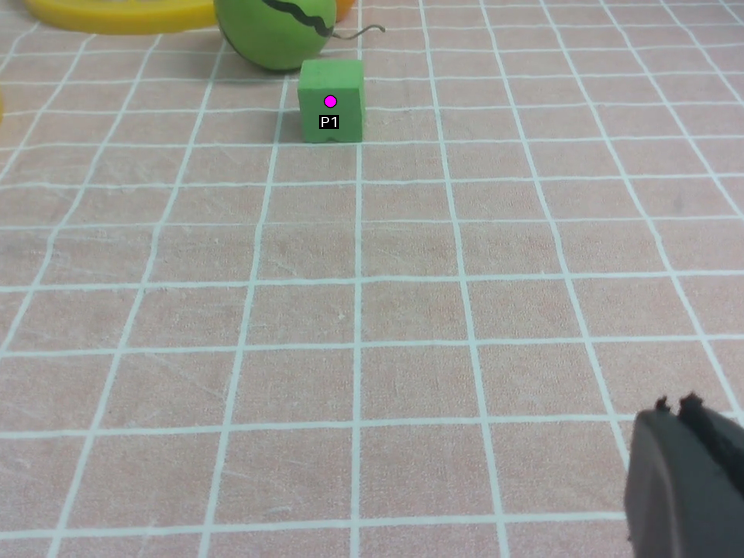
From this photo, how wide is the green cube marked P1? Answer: 3.6 centimeters
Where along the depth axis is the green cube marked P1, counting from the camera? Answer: 38.7 centimeters
